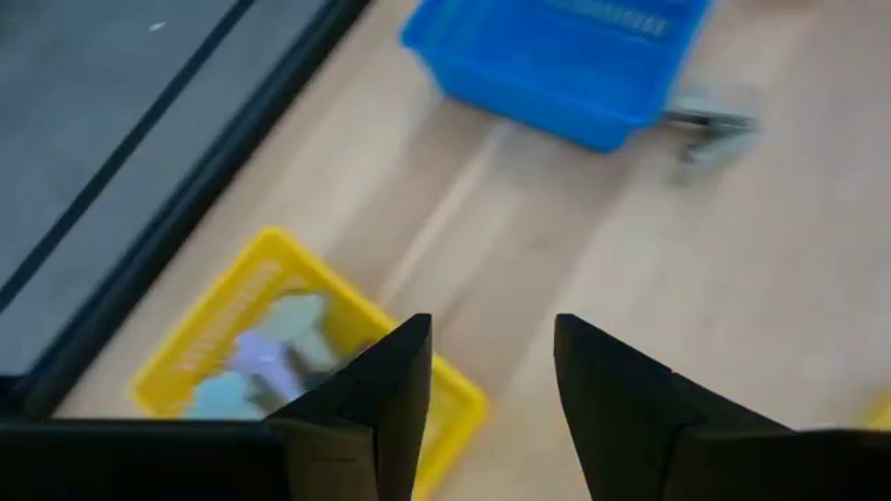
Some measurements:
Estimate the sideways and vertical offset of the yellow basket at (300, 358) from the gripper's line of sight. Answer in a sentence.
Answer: For the TCP to aim directly at the yellow basket at (300, 358), the required in-plane correction is 9.0 cm to the left and 7.8 cm down.
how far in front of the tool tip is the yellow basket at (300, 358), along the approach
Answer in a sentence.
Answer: Depth-wise, along the approach, the yellow basket at (300, 358) lies in front of the fingers by 10.9 cm.
